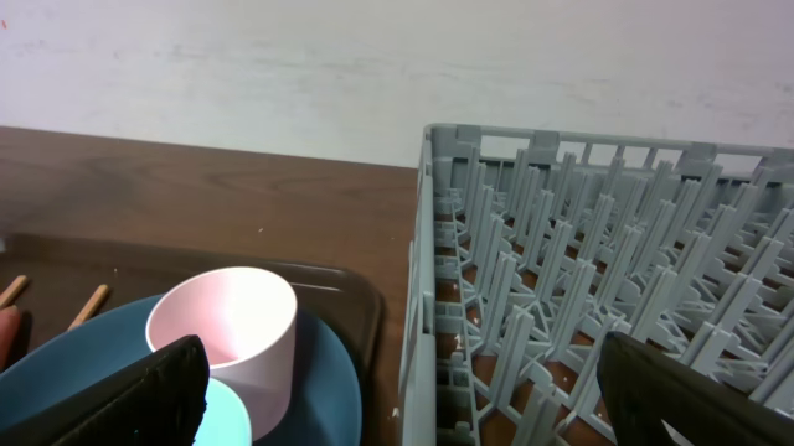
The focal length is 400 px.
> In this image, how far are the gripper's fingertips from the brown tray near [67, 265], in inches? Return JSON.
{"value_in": 16.1}
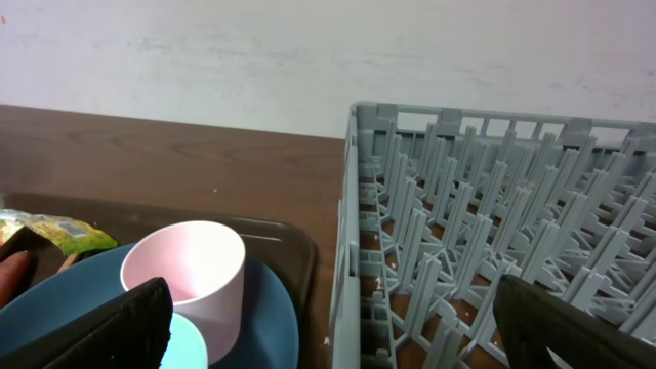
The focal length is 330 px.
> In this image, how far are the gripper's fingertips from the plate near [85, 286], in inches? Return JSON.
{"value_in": 9.6}
